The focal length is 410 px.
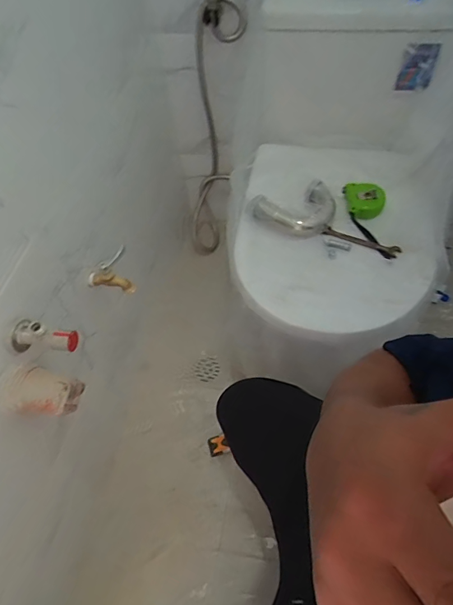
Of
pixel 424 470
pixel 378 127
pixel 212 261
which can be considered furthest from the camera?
pixel 212 261

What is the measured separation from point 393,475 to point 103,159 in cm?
122.3

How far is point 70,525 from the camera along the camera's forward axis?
31.10 inches

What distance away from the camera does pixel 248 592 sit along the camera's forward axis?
2.515ft

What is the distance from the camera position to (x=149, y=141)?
1.124m

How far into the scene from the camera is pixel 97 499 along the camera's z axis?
32.62 inches

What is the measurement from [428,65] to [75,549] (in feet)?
3.602

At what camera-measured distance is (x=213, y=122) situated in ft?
3.333

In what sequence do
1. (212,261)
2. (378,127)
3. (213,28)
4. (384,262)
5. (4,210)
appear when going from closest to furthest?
(4,210) → (384,262) → (378,127) → (213,28) → (212,261)

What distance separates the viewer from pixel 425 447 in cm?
17.1

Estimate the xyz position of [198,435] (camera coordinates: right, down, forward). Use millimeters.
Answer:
(-66, 309, 943)

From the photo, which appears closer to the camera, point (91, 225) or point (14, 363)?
point (14, 363)

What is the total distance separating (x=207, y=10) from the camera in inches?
31.77

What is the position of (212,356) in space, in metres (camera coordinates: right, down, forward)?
(-0.037, 0.138, 1.048)

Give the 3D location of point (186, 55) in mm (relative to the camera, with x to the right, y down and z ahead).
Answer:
(-88, -538, 887)

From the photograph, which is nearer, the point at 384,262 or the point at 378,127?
the point at 384,262

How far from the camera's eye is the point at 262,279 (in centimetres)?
66.7

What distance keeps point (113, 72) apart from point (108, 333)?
2.138ft

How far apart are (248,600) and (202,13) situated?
1138mm

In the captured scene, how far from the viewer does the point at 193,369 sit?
1037mm

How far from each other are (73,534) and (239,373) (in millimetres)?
479

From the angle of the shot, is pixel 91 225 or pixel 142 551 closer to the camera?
pixel 142 551

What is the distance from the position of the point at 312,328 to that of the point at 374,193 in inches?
10.64
